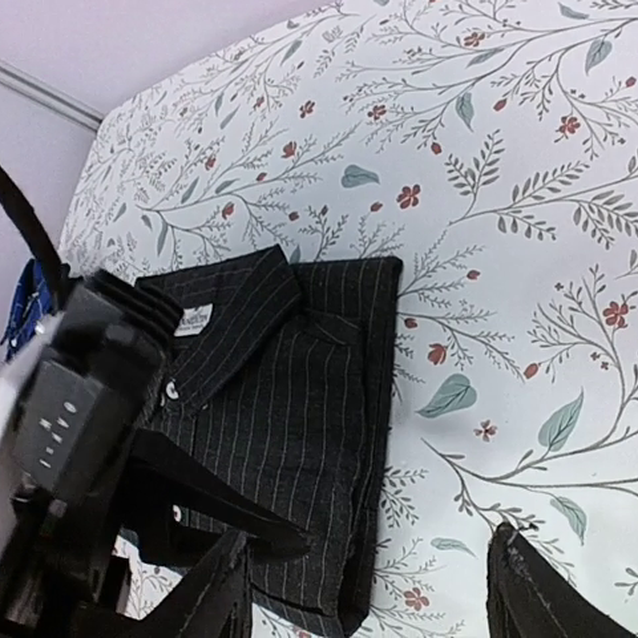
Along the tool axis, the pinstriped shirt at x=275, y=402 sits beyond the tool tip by 0.150 m.
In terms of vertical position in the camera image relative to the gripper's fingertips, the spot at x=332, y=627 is further down.
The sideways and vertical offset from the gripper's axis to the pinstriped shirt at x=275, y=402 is 0.051 m left and 0.068 m down.
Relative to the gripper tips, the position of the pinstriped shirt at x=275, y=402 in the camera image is higher.
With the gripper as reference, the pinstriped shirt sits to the left.
